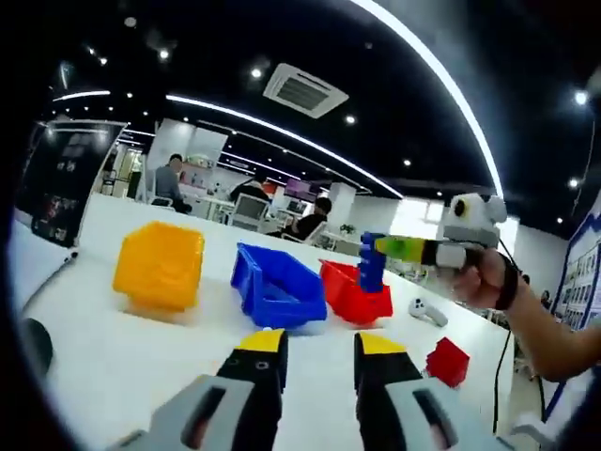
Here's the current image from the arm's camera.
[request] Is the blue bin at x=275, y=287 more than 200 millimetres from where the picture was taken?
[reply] yep
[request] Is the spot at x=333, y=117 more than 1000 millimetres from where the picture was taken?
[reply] yep
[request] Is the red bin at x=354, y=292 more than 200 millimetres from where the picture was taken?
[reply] yep
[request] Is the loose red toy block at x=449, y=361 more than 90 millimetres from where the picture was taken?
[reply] yep
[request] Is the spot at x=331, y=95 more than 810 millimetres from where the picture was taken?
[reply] yep
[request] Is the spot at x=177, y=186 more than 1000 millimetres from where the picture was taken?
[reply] yep
